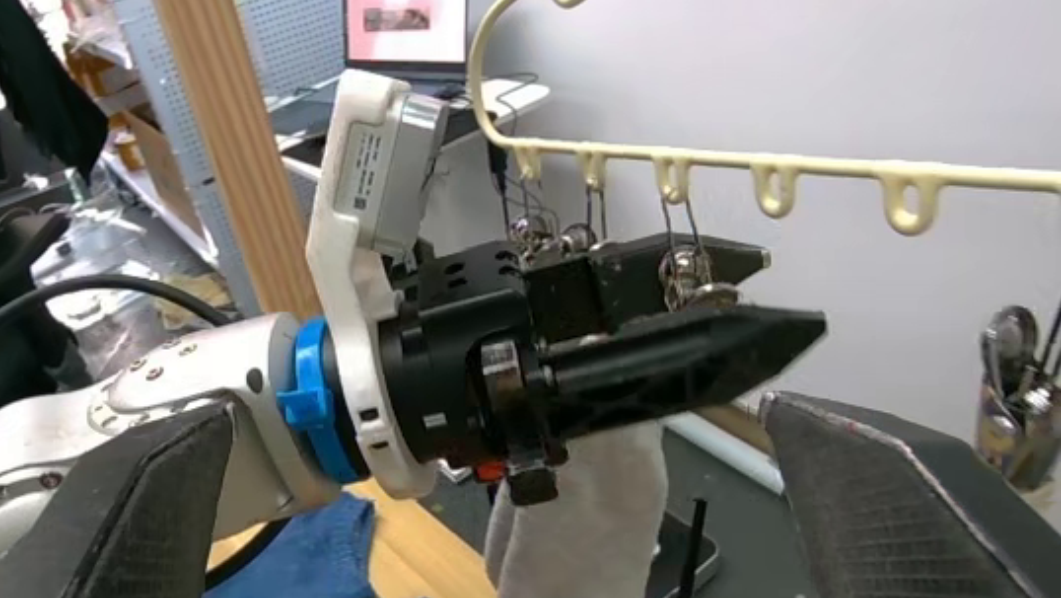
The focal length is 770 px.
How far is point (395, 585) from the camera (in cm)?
43.3
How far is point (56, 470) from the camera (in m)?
0.21
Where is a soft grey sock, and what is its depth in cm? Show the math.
Position in the image: (566, 559)
Endpoints: (490, 530), (650, 566)
Size in pixels = sqrt((650 - 490)^2 + (566 - 530)^2) = 164 px
Actual size ≈ 7.2 cm
Depth = focal length * actual size / size in pixels = 770 * 7.2 / 164 = 33.8 cm
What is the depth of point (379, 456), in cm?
21.1
